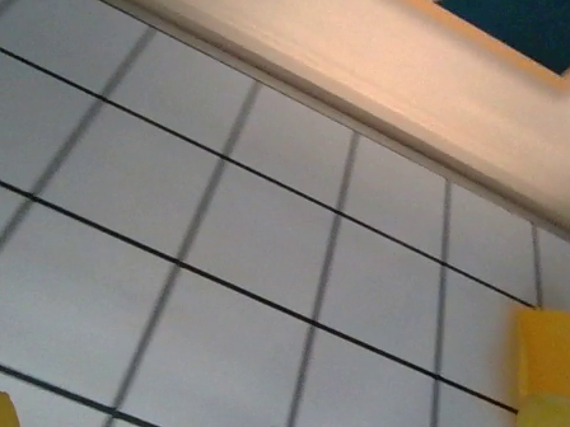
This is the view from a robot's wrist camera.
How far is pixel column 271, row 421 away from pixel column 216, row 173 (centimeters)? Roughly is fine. About 18cm
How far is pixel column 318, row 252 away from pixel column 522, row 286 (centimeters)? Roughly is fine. About 20cm
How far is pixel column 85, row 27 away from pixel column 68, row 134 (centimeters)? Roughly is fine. About 11cm
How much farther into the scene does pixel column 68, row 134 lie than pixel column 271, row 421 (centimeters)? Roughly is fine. About 5cm
